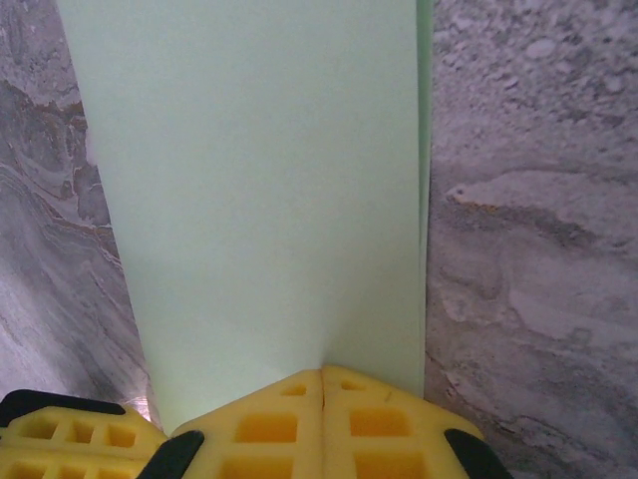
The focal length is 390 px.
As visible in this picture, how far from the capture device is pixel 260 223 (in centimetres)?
9.1

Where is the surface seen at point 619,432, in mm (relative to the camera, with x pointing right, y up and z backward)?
(48, -31, -62)

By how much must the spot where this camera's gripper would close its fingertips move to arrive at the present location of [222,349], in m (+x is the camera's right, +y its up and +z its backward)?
(-0.029, 0.004, -0.020)

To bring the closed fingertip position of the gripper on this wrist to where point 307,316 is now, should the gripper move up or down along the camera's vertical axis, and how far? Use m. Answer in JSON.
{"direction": "up", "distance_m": 0.017}

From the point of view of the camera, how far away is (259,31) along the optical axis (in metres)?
0.079

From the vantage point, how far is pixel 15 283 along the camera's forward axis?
19.7 centimetres

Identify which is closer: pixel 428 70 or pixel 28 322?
pixel 428 70

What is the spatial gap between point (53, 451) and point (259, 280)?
0.304ft

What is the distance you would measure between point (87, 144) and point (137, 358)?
3.09 inches

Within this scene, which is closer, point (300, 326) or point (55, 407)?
point (300, 326)

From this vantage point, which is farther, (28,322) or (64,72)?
(28,322)

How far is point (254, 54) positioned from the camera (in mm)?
81

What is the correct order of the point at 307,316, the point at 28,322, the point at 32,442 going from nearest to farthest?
the point at 307,316 < the point at 32,442 < the point at 28,322

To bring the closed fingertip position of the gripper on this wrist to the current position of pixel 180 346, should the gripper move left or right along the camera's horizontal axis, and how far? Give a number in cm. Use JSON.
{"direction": "left", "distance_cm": 4.6}

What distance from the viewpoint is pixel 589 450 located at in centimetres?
6.5

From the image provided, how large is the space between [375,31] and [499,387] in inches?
2.64

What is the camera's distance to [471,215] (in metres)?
0.066

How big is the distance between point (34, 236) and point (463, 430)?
186 mm

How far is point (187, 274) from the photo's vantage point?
113 millimetres

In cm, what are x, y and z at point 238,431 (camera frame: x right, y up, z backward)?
(-1.4, -3.3, -6.7)

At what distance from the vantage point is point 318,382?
8.2 cm

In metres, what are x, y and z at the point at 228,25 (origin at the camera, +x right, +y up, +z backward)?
(-0.020, 0.046, -0.082)

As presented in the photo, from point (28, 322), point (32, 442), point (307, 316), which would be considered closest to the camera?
point (307, 316)

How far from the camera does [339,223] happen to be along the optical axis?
80mm

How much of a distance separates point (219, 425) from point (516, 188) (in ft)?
0.205

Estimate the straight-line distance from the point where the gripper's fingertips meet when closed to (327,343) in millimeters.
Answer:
12

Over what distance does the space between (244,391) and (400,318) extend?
5.9 cm
